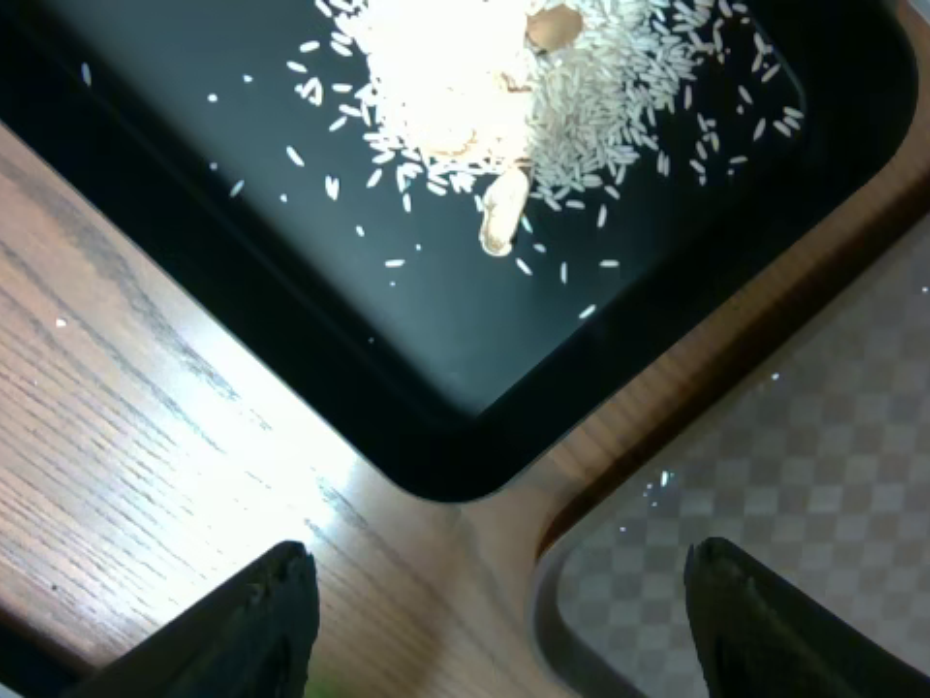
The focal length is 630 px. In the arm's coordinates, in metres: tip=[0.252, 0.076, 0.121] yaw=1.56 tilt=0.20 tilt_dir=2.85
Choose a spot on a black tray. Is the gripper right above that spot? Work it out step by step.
Black tray: pixel (450, 367)
Going straight down, the gripper lands at: (474, 349)
Error right in the image ≈ -0.008 m
Error up in the image ≈ -0.006 m
Image right, in the arm's axes = (cos(yaw), sin(yaw)) = (cos(1.56), sin(1.56)) = (0.011, 1.000)
Image up, in the arm's axes = (-sin(yaw), cos(yaw)) = (-1.000, 0.011)
Move = error right × image right + error up × image up = -0.008 × (0.011, 1.000) + (-0.006) × (-1.000, 0.011) = (0.006, -0.008) m
New position = tip + move = (0.252, 0.076) + (0.006, -0.008) = (0.258, 0.068) m
Distance to move = √(0.006² + (-0.008)²) = 0.010 m
Lined up (within 0.02 m)? 0.010 < 0.02, so yes
